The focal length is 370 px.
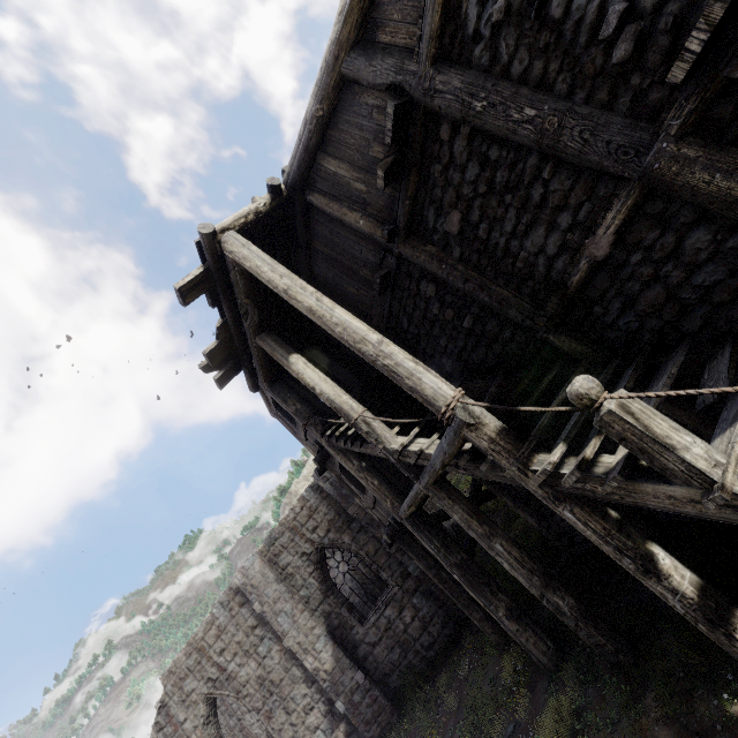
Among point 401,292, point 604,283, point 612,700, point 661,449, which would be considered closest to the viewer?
point 661,449

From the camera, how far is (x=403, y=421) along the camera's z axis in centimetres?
602

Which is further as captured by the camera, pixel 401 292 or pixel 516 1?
pixel 401 292

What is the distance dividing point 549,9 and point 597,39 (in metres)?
0.57

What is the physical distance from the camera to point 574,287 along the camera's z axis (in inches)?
191

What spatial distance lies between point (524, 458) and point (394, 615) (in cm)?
1207

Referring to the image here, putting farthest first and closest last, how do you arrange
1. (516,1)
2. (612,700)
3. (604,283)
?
(612,700) → (604,283) → (516,1)

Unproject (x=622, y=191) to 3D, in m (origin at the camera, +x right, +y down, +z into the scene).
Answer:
(2.69, -1.88, 3.92)

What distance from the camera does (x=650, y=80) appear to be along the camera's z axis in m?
3.33

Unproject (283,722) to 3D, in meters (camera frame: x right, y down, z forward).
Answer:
(-3.06, 12.58, 13.13)

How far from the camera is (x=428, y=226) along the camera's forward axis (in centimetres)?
607

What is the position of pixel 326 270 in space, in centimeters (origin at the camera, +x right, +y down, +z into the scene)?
(-100, -234, 877)

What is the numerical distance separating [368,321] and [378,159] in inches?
139

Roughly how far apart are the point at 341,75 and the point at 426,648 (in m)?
16.1

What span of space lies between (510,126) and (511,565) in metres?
6.18

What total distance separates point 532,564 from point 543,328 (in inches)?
147

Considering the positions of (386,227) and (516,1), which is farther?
(386,227)

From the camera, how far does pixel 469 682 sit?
9.90 meters

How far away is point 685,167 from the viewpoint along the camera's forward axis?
3.38 metres

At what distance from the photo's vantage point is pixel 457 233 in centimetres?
570

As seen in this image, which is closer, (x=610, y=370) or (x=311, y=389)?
(x=610, y=370)

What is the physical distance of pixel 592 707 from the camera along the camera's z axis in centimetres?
540

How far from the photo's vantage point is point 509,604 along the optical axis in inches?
296
